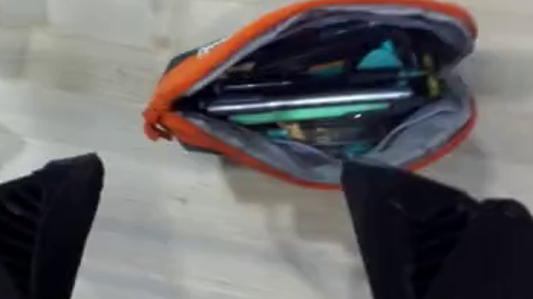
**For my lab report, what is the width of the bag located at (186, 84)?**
I'd estimate 11.1 cm.

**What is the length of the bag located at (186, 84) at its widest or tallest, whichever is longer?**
Maybe 21.6 cm.

